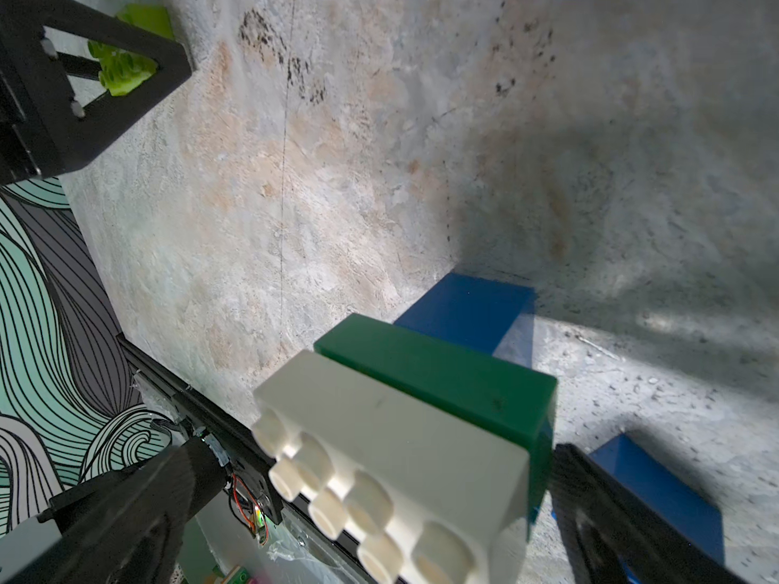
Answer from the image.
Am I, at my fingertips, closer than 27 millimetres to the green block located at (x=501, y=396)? no
